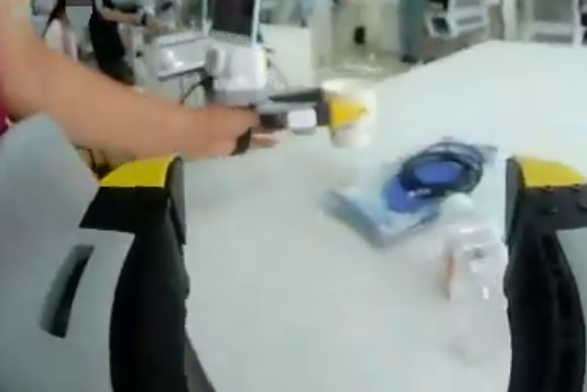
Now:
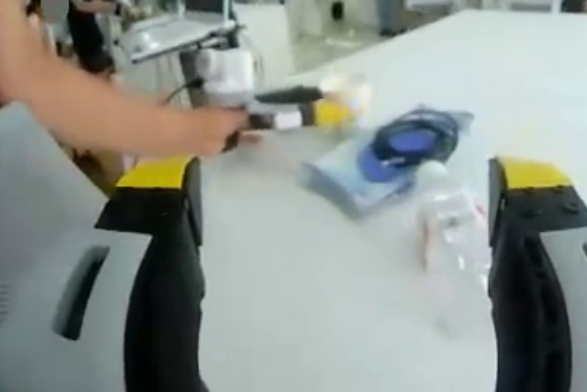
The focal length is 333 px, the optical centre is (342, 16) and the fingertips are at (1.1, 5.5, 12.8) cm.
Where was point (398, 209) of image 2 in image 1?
[422, 239]
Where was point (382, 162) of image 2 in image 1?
[408, 192]
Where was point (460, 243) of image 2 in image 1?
[486, 274]
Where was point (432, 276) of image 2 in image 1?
[455, 307]
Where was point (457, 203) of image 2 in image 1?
[483, 235]
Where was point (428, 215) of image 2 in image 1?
[453, 246]
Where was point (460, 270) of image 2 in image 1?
[484, 300]
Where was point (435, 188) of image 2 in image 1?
[461, 221]
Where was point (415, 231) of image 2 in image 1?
[440, 261]
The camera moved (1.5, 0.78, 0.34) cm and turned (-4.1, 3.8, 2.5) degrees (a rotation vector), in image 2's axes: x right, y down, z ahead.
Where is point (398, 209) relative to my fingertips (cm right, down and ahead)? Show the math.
In image 1: (422, 239)
Lens distortion: too large to triangulate
Depth ≈ 28.9 cm
Right of the camera ≈ 5.5 cm
Down from the camera ≈ 19.2 cm
Offset = (right, down, depth) − fingertips = (5.5, 19.2, 28.9) − (1.1, 5.5, 12.8) = (4.4, 13.7, 16.1) cm
Would closing now pinch that exact spot? no
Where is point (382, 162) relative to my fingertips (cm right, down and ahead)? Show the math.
In image 1: (408, 192)
Lens distortion: too large to triangulate
Depth ≈ 35.5 cm
Right of the camera ≈ 4.6 cm
Down from the camera ≈ 16.8 cm
Offset = (right, down, depth) − fingertips = (4.6, 16.8, 35.5) − (1.1, 5.5, 12.8) = (3.5, 11.3, 22.7) cm
Would closing now pinch that exact spot? no
